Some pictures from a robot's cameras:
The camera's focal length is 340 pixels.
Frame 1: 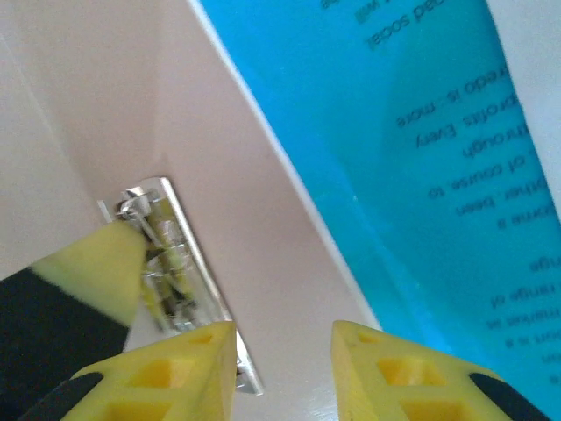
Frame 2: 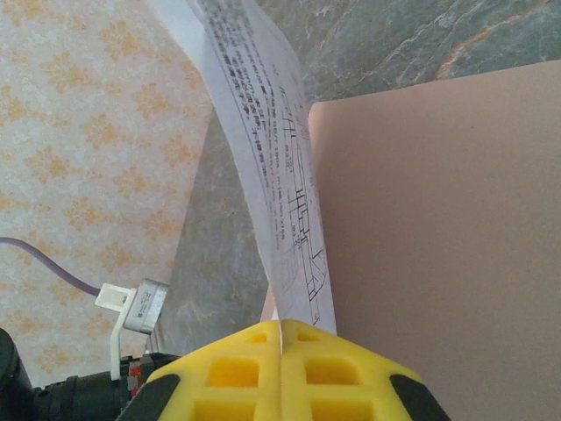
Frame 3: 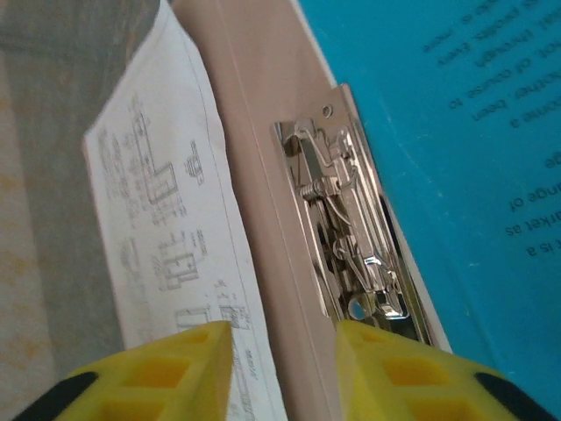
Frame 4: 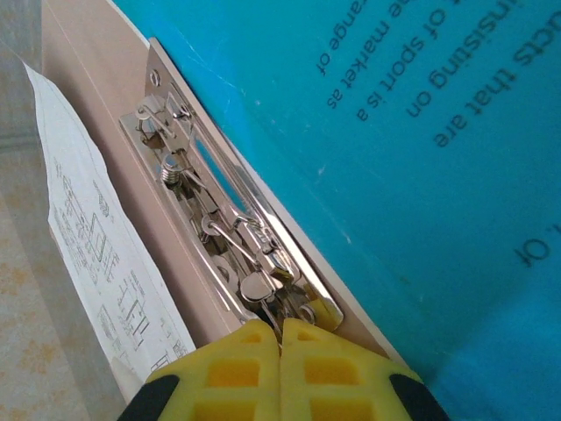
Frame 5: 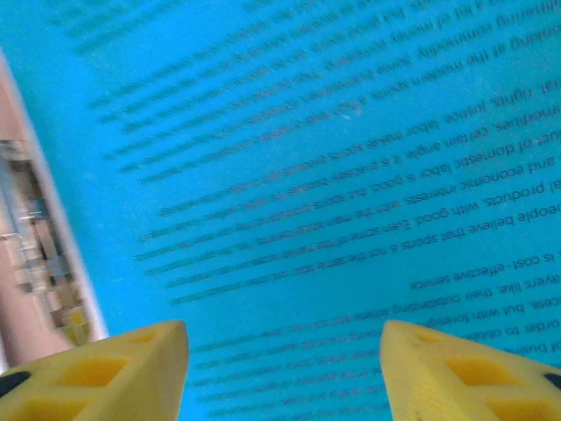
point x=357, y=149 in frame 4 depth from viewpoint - 6.7cm
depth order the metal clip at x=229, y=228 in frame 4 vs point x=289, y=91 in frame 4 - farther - the metal clip at x=229, y=228 in frame 4
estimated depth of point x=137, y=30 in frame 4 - 11.4cm
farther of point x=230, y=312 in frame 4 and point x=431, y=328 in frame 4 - point x=230, y=312 in frame 4
